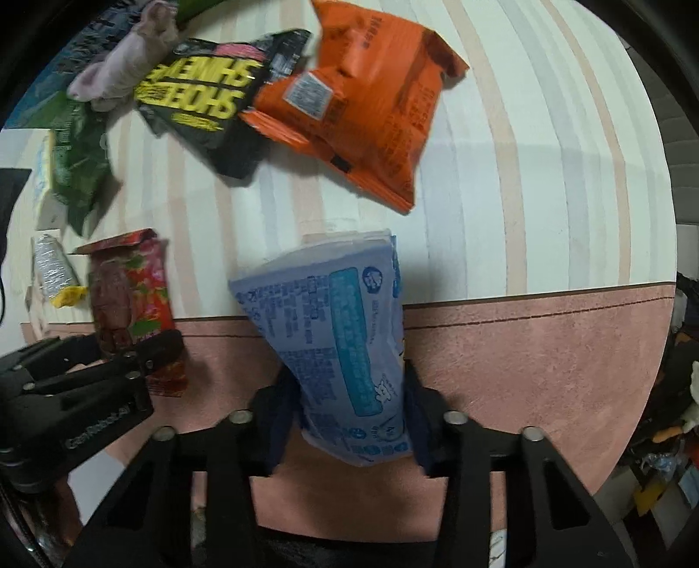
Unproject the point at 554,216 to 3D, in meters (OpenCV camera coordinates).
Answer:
(0.097, -0.036, 0.094)

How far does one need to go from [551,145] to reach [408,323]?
11.5 centimetres

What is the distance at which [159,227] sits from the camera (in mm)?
128

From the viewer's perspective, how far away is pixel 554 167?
89 mm

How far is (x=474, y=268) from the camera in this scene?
0.107m

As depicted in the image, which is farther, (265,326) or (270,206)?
(270,206)

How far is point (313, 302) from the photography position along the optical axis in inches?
3.06

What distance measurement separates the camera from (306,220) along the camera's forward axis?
0.374 feet

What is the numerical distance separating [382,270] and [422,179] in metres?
0.053

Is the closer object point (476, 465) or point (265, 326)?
point (476, 465)

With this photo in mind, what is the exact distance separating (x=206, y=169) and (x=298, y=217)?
0.060 meters

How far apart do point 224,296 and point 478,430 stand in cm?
12.6

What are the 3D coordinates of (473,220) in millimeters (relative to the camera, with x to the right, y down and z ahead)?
(54, -31, 103)

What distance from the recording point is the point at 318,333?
81mm

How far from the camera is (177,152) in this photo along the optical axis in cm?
11.5

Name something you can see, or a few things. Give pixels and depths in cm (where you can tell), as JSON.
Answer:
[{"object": "lilac cloth", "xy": [122, 70]}, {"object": "pale blue tissue pack", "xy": [341, 341], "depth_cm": 8.1}, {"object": "orange packet", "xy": [362, 101]}, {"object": "red packet", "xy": [130, 297]}]

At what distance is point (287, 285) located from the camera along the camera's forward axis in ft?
0.251

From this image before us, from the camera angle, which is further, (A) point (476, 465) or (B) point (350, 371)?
(B) point (350, 371)
